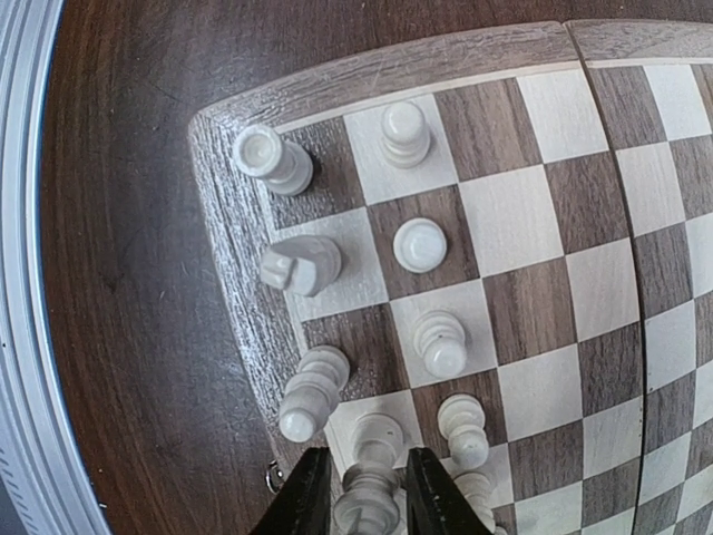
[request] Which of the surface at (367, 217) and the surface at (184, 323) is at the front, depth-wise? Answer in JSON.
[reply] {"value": "surface at (367, 217)"}
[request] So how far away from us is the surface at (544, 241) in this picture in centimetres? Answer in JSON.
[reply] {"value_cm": 11.2}
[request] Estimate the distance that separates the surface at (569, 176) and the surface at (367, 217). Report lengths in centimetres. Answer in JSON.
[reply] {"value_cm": 6.9}
